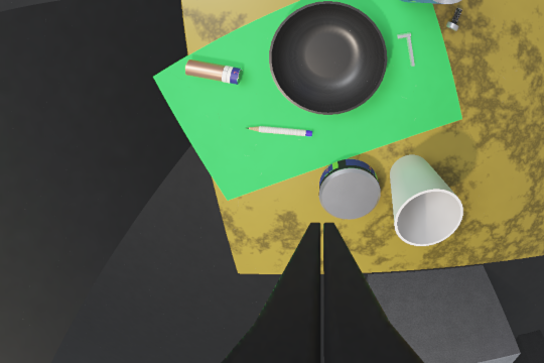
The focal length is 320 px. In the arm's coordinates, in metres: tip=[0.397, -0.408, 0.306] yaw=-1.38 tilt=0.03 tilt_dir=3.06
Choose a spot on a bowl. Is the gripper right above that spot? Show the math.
Bowl: pixel (327, 57)
Spot straight below the gripper: (323, 55)
Gap right in the image ≈ 0.006 m
Gap up in the image ≈ -0.003 m
Image right, in the arm's axes = (cos(yaw), sin(yaw)) = (cos(-1.38), sin(-1.38)) = (0.190, -0.982)
Image up, in the arm's axes = (-sin(yaw), cos(yaw)) = (0.982, 0.190)
Move = gap right × image right + gap up × image up = 0.006 × (0.190, -0.982) + (-0.003) × (0.982, 0.190) = (-0.002, -0.006) m
New position = tip + move = (0.397, -0.408) + (-0.002, -0.006) = (0.395, -0.414) m
Distance to move = √((-0.002)² + (-0.006)²) = 0.006 m
Lined up (within 0.02 m)? 0.006 < 0.02, so yes
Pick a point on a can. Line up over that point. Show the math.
Can: pixel (349, 189)
Spot straight below the gripper: (323, 55)
Gap right in the image ≈ 0.033 m
Gap up in the image ≈ -0.171 m
Image right, in the arm's axes = (cos(yaw), sin(yaw)) = (cos(-1.38), sin(-1.38)) = (0.190, -0.982)
Image up, in the arm's axes = (-sin(yaw), cos(yaw)) = (0.982, 0.190)
Move = gap right × image right + gap up × image up = 0.033 × (0.190, -0.982) + (-0.171) × (0.982, 0.190) = (-0.162, -0.065) m
New position = tip + move = (0.397, -0.408) + (-0.162, -0.065) = (0.235, -0.473) m
Distance to move = √((-0.162)² + (-0.065)²) = 0.175 m
Lined up before the move (within 0.02 m)? 0.175 ≥ 0.02, so no
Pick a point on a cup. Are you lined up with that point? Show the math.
Cup: pixel (426, 209)
Spot straight below the gripper: (323, 55)
Gap right in the image ≈ 0.142 m
Gap up in the image ≈ -0.196 m
Image right, in the arm's axes = (cos(yaw), sin(yaw)) = (cos(-1.38), sin(-1.38)) = (0.190, -0.982)
Image up, in the arm's axes = (-sin(yaw), cos(yaw)) = (0.982, 0.190)
Move = gap right × image right + gap up × image up = 0.142 × (0.190, -0.982) + (-0.196) × (0.982, 0.190) = (-0.165, -0.177) m
New position = tip + move = (0.397, -0.408) + (-0.165, -0.177) = (0.232, -0.585) m
Distance to move = √((-0.165)² + (-0.177)²) = 0.242 m
Lined up (within 0.02 m)? 0.242 ≥ 0.02, so no
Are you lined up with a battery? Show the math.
Battery: pixel (214, 72)
Spot straight below the gripper: (323, 55)
Gap right in the image ≈ -0.133 m
Gap up in the image ≈ -0.012 m
Image right, in the arm's axes = (cos(yaw), sin(yaw)) = (cos(-1.38), sin(-1.38)) = (0.190, -0.982)
Image up, in the arm's axes = (-sin(yaw), cos(yaw)) = (0.982, 0.190)
Move = gap right × image right + gap up × image up = -0.133 × (0.190, -0.982) + (-0.012) × (0.982, 0.190) = (-0.037, 0.128) m
New position = tip + move = (0.397, -0.408) + (-0.037, 0.128) = (0.360, -0.280) m
Distance to move = √((-0.037)² + 0.128²) = 0.133 m
Lined up (within 0.02 m)? 0.133 ≥ 0.02, so no
